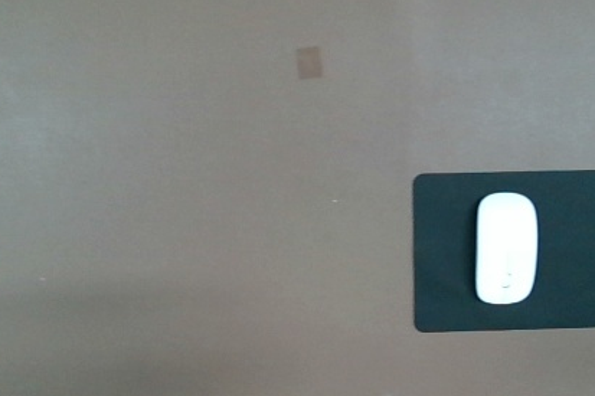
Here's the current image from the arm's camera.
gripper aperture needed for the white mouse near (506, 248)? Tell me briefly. The white mouse near (506, 248) is roughly 6.2 cm across.
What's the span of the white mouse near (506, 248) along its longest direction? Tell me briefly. The longest visible dimension of the white mouse near (506, 248) is 11.3 cm.
